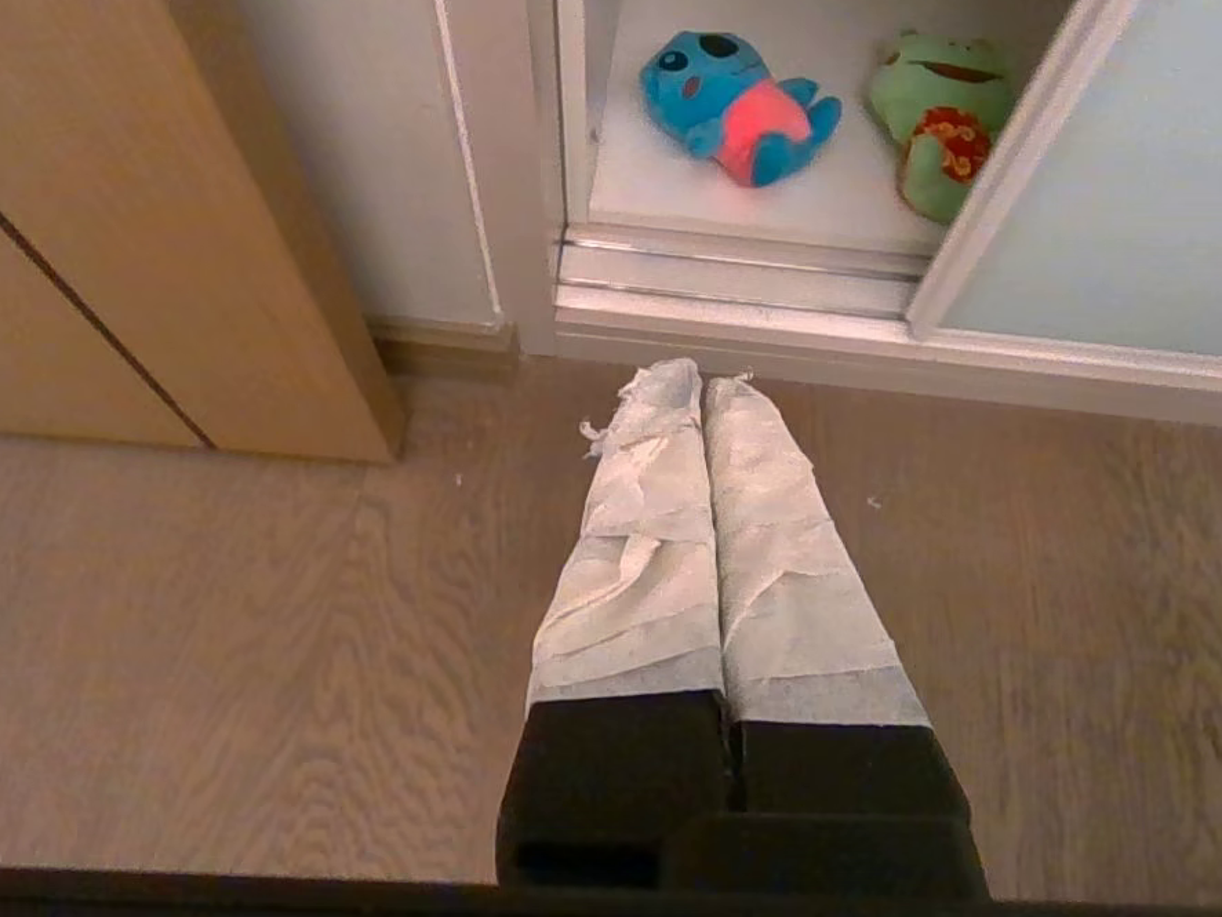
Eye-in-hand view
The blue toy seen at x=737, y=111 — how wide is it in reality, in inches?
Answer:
My estimate is 4.1 inches.
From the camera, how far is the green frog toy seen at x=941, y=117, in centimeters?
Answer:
Estimated at 78.5 centimeters.
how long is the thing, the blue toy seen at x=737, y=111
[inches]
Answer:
Looks like 6.6 inches.
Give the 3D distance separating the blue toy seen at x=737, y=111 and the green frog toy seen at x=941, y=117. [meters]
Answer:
Roughly 0.181 meters in a straight line.
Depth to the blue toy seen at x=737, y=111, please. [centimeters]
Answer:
I'd estimate 78.0 centimeters.
